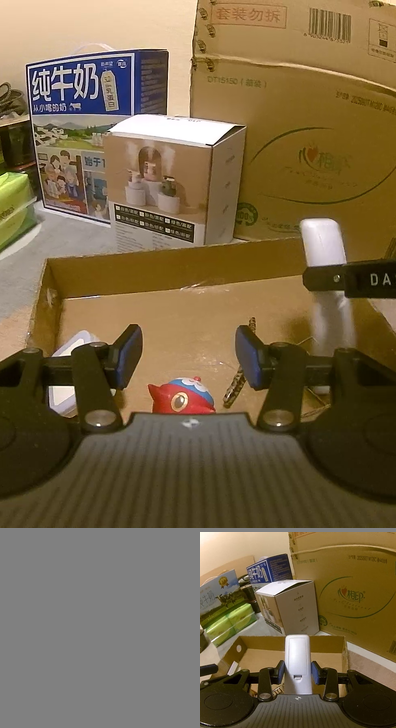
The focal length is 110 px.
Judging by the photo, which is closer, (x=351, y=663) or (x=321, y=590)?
(x=351, y=663)

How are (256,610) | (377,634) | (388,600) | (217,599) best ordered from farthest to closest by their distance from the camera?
(256,610) → (217,599) → (377,634) → (388,600)

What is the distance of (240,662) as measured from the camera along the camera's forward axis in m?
0.339

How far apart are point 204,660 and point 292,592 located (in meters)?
0.491

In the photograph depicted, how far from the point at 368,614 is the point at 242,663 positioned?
397 mm

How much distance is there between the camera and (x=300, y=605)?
29.9 centimetres

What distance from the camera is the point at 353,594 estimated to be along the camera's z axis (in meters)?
0.235

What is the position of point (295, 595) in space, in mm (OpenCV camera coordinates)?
(-7, -87, 276)

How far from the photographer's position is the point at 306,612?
1.063ft

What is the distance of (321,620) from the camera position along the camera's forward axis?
370mm

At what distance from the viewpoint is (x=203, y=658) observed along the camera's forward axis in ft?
1.278

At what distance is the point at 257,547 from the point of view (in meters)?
1.267

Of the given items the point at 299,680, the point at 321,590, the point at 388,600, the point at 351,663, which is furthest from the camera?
the point at 321,590

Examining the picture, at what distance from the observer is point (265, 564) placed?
331 mm

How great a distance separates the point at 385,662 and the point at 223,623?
2.068 feet

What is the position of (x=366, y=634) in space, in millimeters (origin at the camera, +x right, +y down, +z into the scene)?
(184, 10, 262)

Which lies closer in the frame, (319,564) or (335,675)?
(335,675)

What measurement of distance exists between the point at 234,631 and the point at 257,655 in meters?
0.238

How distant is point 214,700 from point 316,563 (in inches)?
12.66

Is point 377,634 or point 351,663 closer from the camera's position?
point 377,634

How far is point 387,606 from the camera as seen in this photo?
7.15 inches

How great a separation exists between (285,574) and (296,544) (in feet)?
0.431

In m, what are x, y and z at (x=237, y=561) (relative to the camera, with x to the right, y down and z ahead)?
(-0.912, -1.052, 1.285)
